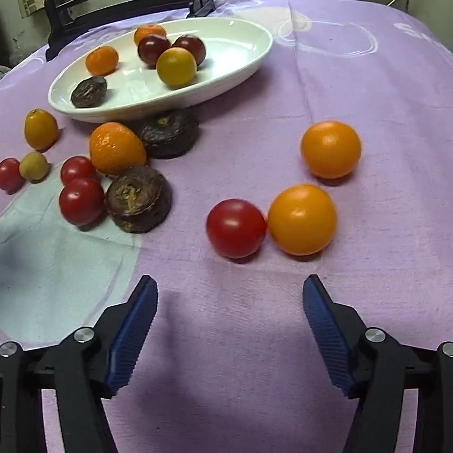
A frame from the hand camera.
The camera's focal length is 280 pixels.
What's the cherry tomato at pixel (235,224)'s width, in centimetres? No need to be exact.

Just about 3 cm.

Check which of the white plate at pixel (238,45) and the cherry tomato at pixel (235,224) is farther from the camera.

The white plate, by depth.

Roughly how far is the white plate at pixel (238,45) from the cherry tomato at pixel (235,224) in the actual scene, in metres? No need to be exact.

Approximately 0.27 m.

